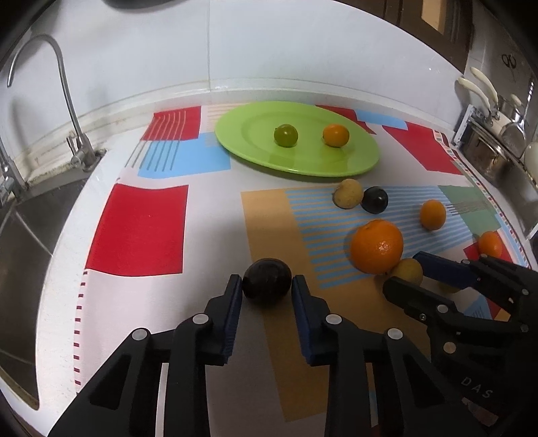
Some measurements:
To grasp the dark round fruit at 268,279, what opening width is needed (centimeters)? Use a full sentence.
The breadth of the dark round fruit at 268,279 is about 2.6 cm.
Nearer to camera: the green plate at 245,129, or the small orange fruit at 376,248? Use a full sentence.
Between the green plate at 245,129 and the small orange fruit at 376,248, the one that comes first in depth is the small orange fruit.
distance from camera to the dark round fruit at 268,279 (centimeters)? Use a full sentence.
The z-distance from the camera to the dark round fruit at 268,279 is 10.8 cm.
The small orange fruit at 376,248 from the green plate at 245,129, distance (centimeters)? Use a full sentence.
Measured in 3D, the distance from the small orange fruit at 376,248 to the green plate at 245,129 is 21.7 cm.
